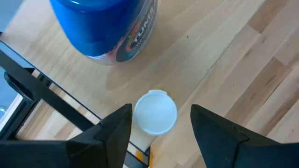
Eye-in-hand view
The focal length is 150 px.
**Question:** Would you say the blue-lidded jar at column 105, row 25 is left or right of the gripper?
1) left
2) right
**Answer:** 1) left

